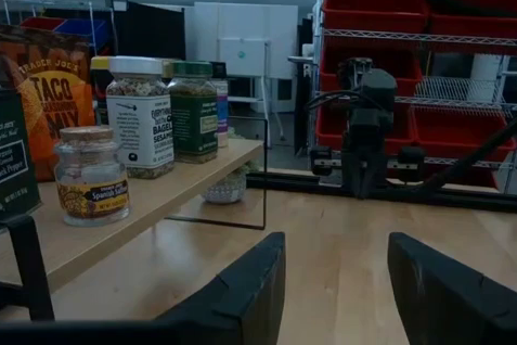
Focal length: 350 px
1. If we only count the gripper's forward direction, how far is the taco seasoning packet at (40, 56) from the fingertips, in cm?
20.1 cm.
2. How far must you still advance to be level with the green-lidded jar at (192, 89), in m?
0.270 m.
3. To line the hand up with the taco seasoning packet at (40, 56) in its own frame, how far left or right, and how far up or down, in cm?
22.6 cm left, 6.0 cm up.
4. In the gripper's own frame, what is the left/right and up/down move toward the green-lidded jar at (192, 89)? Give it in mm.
129 mm left, 29 mm up.
